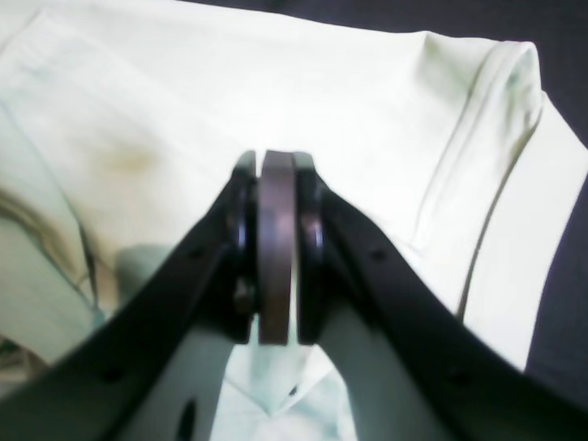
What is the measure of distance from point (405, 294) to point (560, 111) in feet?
0.635

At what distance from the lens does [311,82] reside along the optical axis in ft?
0.655

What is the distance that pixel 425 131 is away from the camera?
208 mm

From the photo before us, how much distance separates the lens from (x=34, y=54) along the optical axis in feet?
0.605

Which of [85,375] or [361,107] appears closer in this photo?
[85,375]

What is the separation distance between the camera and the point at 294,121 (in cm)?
20.1

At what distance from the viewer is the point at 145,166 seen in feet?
0.644

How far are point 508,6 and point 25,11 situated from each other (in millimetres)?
214

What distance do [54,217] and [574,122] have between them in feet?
0.799

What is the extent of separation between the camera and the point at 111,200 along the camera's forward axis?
197mm

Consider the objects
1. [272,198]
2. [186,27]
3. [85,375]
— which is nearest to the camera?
[85,375]

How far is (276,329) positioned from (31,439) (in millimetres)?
53

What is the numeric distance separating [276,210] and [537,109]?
6.42 inches

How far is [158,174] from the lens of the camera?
0.197 m

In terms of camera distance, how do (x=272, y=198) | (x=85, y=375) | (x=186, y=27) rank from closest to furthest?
(x=85, y=375) < (x=272, y=198) < (x=186, y=27)

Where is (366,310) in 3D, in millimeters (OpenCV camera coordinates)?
(12, 15, 72)

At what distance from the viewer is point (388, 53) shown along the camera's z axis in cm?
20.1

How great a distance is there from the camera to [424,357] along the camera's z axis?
61 mm

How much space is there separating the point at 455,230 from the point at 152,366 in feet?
0.617

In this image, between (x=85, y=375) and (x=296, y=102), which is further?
(x=296, y=102)

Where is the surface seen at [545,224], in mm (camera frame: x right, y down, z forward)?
(125, 2, 224)

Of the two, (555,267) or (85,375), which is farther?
(555,267)

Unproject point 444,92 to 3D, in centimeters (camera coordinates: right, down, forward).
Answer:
(6.8, -5.8, 20.3)
